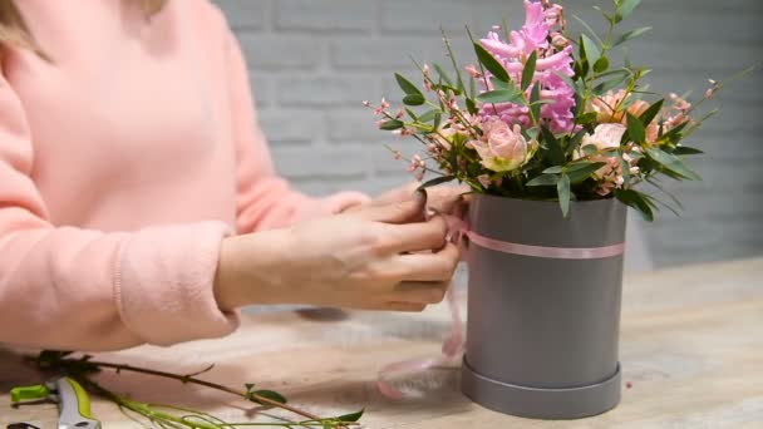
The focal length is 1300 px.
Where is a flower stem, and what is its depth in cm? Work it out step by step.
Pixel: (207, 385)
Opposite edges: (92, 360), (318, 418)
Apparent size = √((318 − 92)² + (418 − 360)²) = 233 px
Physical size ≈ 20.0 cm
Distance = focal length × physical size / apparent size = 1300 × 20.0 / 233 = 111.6 cm
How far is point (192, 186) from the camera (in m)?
1.42
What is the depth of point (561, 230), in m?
1.04
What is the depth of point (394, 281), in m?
1.05
